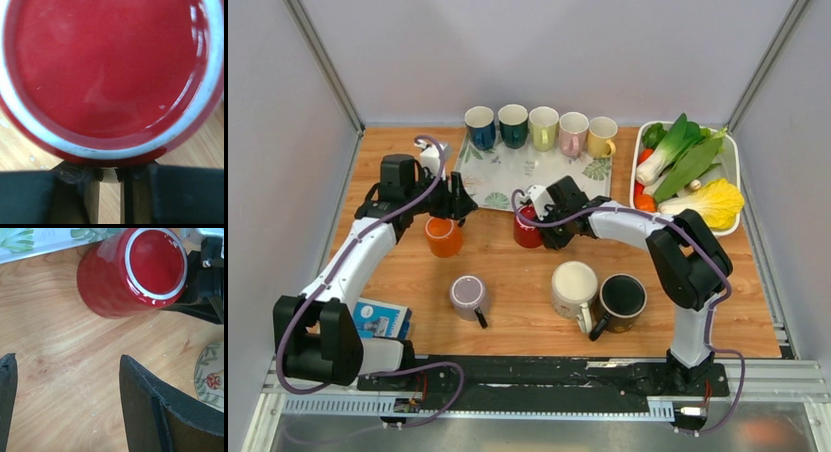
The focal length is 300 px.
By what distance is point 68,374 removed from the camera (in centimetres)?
32.2

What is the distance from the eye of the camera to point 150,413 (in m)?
0.095

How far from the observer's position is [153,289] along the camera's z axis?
0.865 ft

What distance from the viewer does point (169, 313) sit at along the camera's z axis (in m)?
0.392

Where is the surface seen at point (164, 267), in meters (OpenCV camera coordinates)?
(0.046, -0.065, 0.272)

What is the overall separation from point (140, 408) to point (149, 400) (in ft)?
0.044

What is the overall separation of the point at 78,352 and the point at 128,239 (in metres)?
0.133

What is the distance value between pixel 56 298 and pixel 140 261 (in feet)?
0.340

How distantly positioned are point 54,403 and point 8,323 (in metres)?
0.096

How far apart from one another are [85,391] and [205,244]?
7.73 inches

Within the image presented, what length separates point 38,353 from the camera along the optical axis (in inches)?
12.05

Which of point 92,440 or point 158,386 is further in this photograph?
point 92,440

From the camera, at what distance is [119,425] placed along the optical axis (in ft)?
1.153

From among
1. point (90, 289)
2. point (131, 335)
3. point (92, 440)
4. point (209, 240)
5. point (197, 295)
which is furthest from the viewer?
point (131, 335)

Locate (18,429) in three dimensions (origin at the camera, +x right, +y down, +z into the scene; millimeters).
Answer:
(-95, 90, 293)

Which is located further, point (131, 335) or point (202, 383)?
point (202, 383)

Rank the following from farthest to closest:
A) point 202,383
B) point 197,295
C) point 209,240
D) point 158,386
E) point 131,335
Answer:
point 202,383
point 131,335
point 197,295
point 209,240
point 158,386

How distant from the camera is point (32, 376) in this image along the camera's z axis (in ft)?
0.992

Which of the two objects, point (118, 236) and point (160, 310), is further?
point (160, 310)

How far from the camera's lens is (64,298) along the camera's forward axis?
0.322 meters

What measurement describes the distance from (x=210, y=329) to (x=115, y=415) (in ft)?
0.593

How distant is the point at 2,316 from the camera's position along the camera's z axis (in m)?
0.289

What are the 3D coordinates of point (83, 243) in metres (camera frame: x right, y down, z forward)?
(-0.032, -0.106, 0.321)
